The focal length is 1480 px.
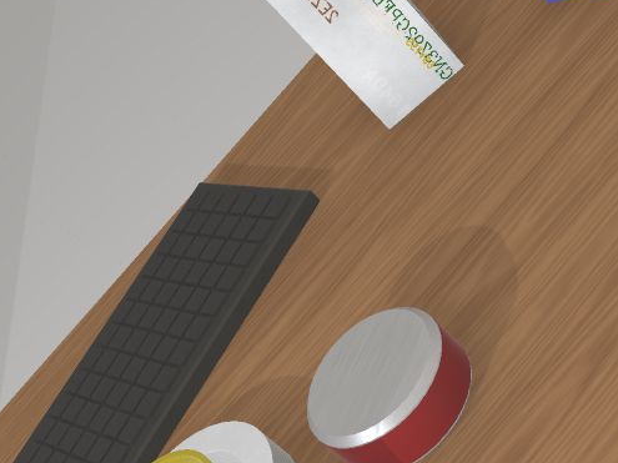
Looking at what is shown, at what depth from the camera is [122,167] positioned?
9.322ft

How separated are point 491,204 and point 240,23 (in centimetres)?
211.8

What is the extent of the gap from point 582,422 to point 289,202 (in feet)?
1.035

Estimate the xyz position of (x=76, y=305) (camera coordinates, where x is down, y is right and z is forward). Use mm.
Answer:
(131, -413, 2613)

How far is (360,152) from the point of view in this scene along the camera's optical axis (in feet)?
3.139

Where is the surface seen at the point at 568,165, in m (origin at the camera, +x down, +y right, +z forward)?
(-0.036, 0.141, 0.809)

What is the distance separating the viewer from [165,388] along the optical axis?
2.953ft

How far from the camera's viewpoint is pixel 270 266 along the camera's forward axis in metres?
0.929

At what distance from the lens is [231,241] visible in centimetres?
95.8

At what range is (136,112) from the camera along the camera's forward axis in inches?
116.49

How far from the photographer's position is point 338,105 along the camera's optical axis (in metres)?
1.013

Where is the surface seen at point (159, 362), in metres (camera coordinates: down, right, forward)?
(0.083, -0.095, 0.930)

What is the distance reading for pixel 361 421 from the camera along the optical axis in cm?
73.0

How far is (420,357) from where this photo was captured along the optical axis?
731 mm
